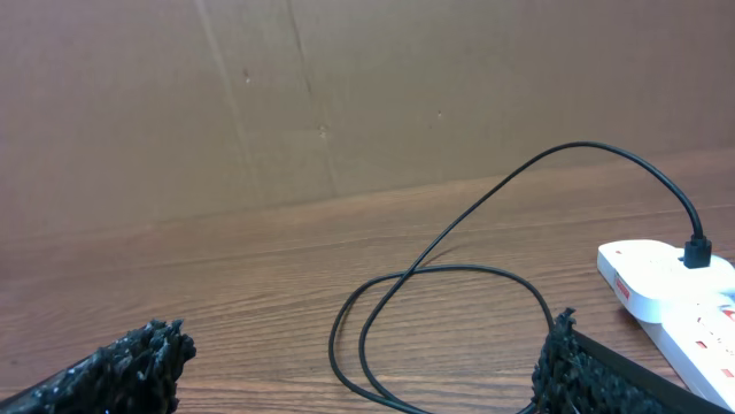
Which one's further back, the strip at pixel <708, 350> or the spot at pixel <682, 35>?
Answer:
The spot at pixel <682, 35>.
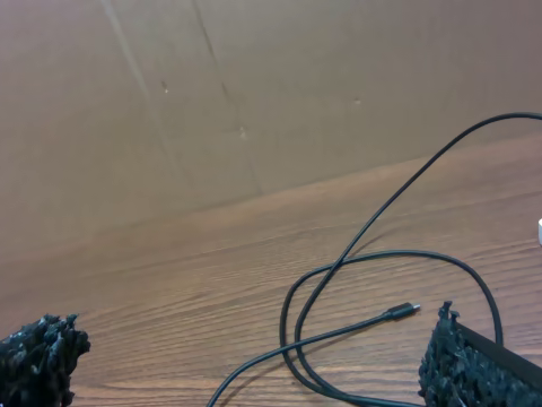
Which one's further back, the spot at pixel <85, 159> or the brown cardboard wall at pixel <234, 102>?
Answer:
The spot at pixel <85, 159>.
